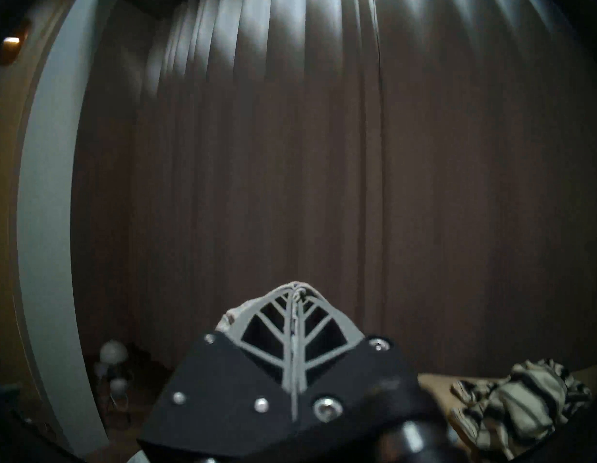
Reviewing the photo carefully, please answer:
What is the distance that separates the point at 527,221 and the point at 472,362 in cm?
55.3

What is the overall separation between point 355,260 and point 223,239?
700 mm

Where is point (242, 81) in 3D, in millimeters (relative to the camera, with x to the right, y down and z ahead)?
(-310, -834, 1223)

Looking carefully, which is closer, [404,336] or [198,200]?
[404,336]

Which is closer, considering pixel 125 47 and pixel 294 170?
pixel 294 170

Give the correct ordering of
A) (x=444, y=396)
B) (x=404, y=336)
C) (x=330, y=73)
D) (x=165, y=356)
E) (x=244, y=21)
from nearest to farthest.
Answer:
(x=444, y=396) → (x=404, y=336) → (x=330, y=73) → (x=244, y=21) → (x=165, y=356)

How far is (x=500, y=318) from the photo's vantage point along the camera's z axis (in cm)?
75.1

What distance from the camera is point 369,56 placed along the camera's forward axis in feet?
3.038

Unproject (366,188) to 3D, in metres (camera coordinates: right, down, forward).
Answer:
(0.270, -0.167, 0.917)

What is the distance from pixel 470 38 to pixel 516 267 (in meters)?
0.961

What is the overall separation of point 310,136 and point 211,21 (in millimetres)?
1260

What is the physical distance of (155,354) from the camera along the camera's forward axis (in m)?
1.541

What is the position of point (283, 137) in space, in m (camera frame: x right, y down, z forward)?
(-0.070, -0.447, 1.100)

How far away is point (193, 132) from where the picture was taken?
1.379m

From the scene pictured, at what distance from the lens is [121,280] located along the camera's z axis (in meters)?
1.632

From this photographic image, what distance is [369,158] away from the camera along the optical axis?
3.000ft

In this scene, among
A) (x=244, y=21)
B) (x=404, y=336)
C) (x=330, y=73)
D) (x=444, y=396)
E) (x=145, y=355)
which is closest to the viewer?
(x=444, y=396)

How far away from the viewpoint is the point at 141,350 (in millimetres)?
1630

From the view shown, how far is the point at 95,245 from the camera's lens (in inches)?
56.92

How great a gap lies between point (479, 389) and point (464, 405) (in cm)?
3.9

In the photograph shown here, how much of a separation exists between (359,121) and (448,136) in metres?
0.350

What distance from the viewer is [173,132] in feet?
4.835

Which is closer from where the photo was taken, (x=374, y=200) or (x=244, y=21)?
(x=374, y=200)
